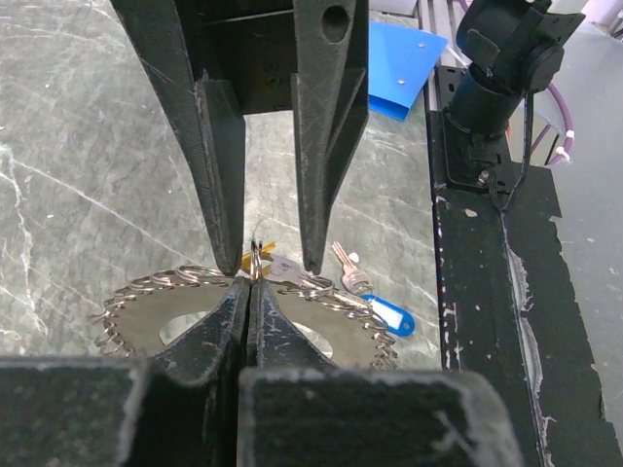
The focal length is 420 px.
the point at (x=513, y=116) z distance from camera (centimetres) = 50.4
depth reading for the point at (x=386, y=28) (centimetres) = 56.4
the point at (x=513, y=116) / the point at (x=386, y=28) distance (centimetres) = 19.8
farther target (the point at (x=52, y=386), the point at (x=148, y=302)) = point at (x=148, y=302)
